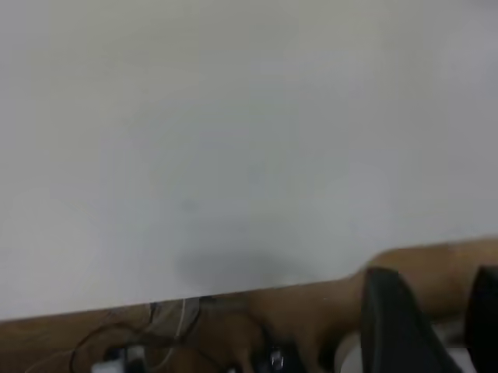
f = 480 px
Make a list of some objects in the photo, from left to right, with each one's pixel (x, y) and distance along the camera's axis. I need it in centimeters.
- black cable: [153, 307]; 51.6 cm
- black cable: [268, 339]; 50.0 cm

